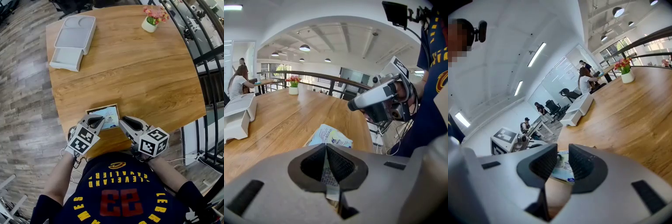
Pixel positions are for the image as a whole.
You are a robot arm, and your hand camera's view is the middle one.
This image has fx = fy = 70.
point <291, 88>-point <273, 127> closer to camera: point <273, 127>
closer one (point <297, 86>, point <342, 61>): point <297, 86>
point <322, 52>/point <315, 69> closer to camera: point <322, 52>
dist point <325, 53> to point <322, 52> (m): 0.29
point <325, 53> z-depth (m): 4.63
